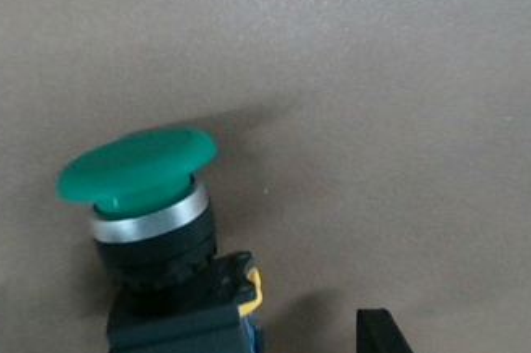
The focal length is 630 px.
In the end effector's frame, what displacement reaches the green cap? left by 0.3 in / up by 1.7 in / back by 0.5 in
